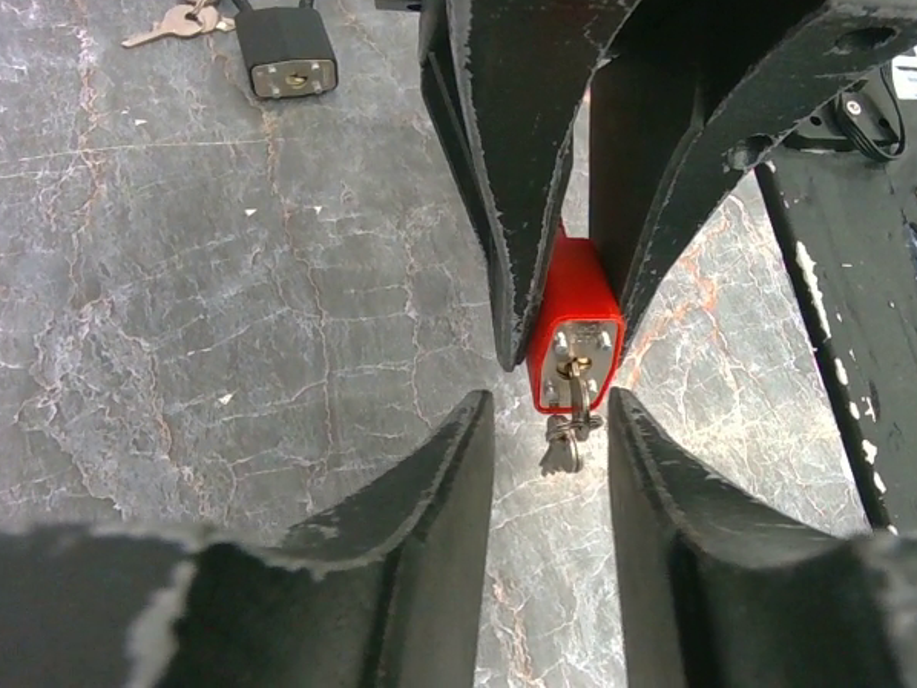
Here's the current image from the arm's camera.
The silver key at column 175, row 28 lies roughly 24.0 centimetres from the fingertips.
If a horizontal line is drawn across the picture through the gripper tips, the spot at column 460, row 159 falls above it.
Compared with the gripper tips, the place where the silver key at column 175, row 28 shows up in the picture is higher.
